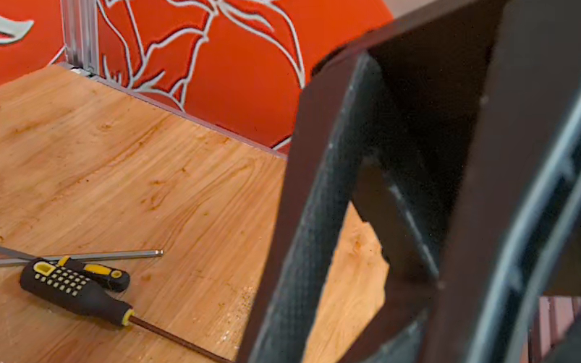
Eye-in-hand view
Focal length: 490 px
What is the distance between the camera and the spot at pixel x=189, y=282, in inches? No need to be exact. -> 19 inches
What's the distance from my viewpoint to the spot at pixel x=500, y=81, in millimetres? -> 71 millimetres
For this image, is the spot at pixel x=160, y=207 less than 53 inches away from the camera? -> yes
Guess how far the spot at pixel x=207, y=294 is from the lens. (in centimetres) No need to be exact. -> 46 centimetres
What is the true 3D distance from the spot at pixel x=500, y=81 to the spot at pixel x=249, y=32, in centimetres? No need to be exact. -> 66 centimetres
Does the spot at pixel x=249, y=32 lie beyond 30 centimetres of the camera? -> yes
